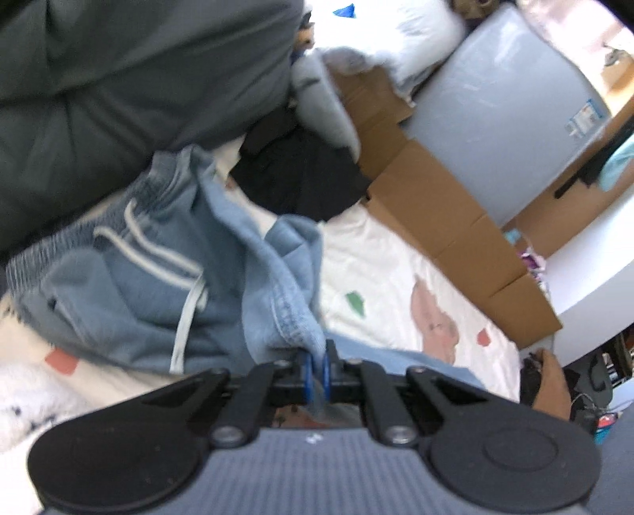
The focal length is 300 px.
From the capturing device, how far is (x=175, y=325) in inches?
11.45

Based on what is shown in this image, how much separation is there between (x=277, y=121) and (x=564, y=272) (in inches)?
41.05

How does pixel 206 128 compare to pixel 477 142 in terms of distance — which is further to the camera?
pixel 477 142

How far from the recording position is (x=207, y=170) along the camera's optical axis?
430 millimetres

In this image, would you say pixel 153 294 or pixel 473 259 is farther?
pixel 473 259

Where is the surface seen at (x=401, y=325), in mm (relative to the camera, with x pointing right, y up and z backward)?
(169, -104, -569)

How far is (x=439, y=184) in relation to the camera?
0.75 metres

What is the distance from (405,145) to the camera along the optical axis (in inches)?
29.47

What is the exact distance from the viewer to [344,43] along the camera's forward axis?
0.57 meters

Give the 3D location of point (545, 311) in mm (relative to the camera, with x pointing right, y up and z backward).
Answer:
(684, -113, -682)

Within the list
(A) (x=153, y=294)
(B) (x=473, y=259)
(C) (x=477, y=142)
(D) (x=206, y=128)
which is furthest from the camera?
(B) (x=473, y=259)

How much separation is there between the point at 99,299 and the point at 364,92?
2.542ft

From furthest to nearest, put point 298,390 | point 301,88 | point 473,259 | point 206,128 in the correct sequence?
point 473,259 → point 301,88 → point 206,128 → point 298,390

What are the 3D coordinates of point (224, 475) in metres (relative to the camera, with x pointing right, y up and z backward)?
(-0.018, -0.039, -0.045)

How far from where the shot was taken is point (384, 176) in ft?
2.72

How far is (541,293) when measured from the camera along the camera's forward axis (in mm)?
675

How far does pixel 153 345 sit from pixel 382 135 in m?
0.76

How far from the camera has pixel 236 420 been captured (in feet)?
0.21

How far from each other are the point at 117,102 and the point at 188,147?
0.513 feet

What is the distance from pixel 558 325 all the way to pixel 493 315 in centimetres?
23.4

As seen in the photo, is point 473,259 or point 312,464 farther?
point 473,259

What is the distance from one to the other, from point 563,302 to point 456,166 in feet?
1.86

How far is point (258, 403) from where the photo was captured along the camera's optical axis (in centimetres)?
7.3
